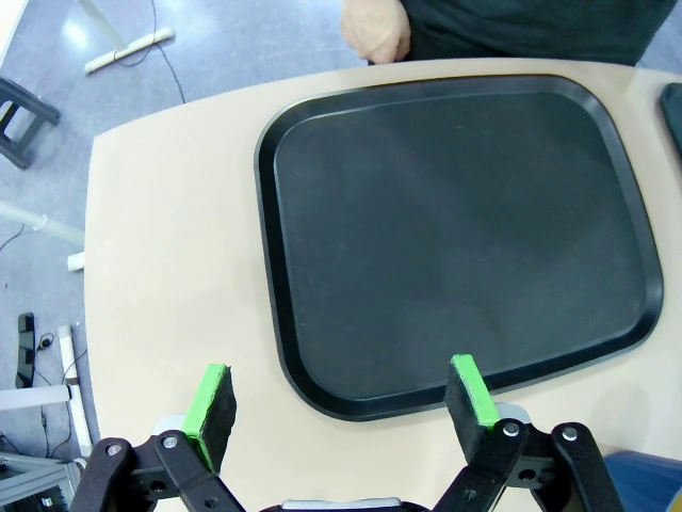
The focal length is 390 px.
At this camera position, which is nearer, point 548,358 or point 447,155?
point 548,358

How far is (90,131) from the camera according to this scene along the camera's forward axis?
136.7 cm

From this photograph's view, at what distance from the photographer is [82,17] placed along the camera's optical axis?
154.8 centimetres

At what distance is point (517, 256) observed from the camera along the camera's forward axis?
0.29 metres

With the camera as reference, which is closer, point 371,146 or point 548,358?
point 548,358

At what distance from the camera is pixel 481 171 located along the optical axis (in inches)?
11.96

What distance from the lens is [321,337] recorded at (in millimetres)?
287

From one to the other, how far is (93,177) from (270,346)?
25.2cm

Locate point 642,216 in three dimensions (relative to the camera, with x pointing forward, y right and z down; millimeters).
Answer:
(280, 282, -44)

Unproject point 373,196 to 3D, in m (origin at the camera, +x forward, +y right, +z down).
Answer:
(0.305, 0.026, -0.053)

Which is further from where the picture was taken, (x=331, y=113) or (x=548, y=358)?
(x=331, y=113)

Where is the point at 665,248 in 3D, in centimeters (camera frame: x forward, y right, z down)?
(28.3, 32.1, -1.5)

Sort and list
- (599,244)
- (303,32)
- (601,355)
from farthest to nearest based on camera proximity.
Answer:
(303,32) → (599,244) → (601,355)

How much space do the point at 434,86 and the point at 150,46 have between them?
1.69 metres

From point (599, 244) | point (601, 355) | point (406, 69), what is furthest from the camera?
point (406, 69)

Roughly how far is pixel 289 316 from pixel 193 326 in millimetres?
83

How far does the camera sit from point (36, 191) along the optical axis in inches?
52.91

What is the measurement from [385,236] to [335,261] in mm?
44

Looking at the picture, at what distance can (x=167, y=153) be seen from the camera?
0.33m

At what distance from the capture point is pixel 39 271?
1262 mm

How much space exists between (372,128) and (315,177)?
0.07 meters

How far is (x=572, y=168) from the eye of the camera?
300 millimetres

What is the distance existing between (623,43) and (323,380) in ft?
1.59
